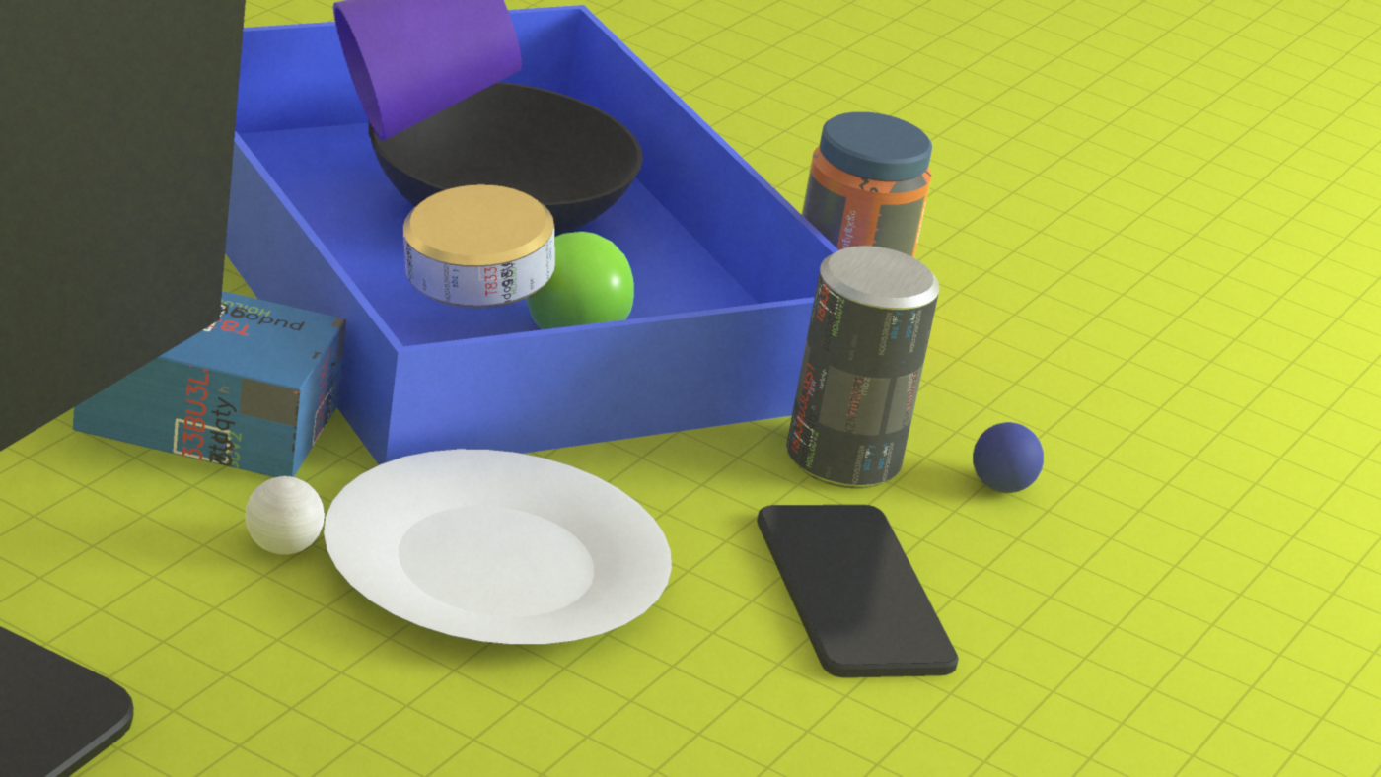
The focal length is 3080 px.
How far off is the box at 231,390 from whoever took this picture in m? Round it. The camera is 1.6 meters from the box at 231,390.
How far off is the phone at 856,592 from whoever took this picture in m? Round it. The camera is 1.6 meters from the phone at 856,592.
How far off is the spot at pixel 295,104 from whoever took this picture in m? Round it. The camera is 2.0 meters from the spot at pixel 295,104.
